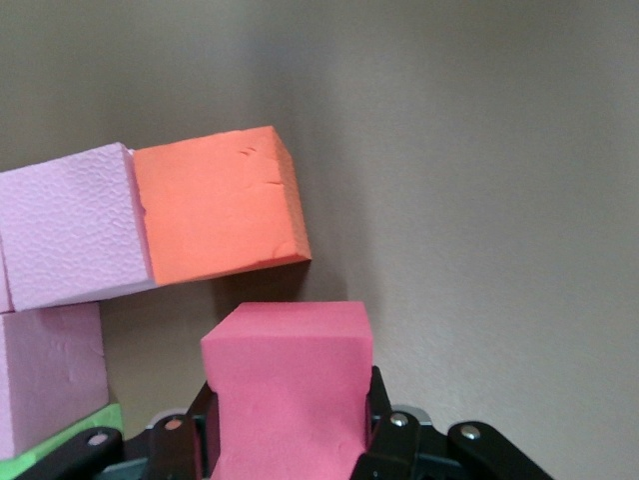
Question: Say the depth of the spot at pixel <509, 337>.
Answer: 0.209 meters.

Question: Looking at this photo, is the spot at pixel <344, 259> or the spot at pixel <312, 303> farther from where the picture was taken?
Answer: The spot at pixel <344, 259>.

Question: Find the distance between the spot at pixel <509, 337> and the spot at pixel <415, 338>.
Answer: 0.051 meters.

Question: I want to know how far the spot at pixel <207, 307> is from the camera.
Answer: 0.221 meters.

